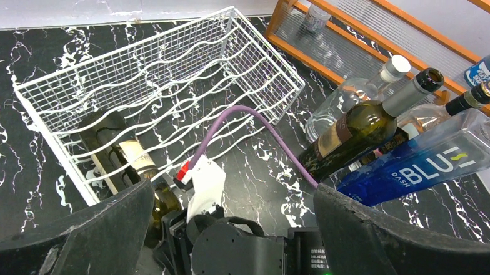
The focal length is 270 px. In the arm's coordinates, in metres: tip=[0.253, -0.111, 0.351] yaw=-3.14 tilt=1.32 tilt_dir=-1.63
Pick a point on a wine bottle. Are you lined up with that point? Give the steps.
Wine bottle: pixel (97, 136)
Going straight down, the gripper lands at: (194, 230)
Error right in the picture ≈ -0.146 m
Error up in the picture ≈ 0.144 m
Picture right, in the arm's axes = (cos(yaw), sin(yaw)) = (cos(-3.14), sin(-3.14)) = (-1.000, -0.002)
Picture up, in the arm's axes = (-sin(yaw), cos(yaw)) = (0.002, -1.000)
Move = error right * picture right + error up * picture up = -0.146 * (-1.000, -0.002) + 0.144 * (0.002, -1.000) = (0.146, -0.144) m
Target = tip + move = (0.253, -0.111) + (0.146, -0.144) = (0.399, -0.255) m
Length of the move = sqrt(0.146^2 + (-0.144)^2) = 0.205 m
Lined up (within 0.02 m)? 0.205 >= 0.02, so no
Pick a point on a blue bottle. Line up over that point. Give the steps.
Blue bottle: pixel (458, 149)
Going straight down, the gripper lands at: (194, 230)
Error right in the picture ≈ 0.303 m
Error up in the picture ≈ 0.095 m
Picture right, in the arm's axes = (cos(yaw), sin(yaw)) = (cos(-3.14), sin(-3.14)) = (-1.000, -0.002)
Picture up, in the arm's axes = (-sin(yaw), cos(yaw)) = (0.002, -1.000)
Move = error right * picture right + error up * picture up = 0.303 * (-1.000, -0.002) + 0.095 * (0.002, -1.000) = (-0.303, -0.096) m
Target = tip + move = (0.253, -0.111) + (-0.303, -0.096) = (-0.050, -0.207) m
Length of the move = sqrt((-0.303)^2 + (-0.096)^2) = 0.318 m
Lined up before moving (within 0.02 m)? 0.318 >= 0.02, so no
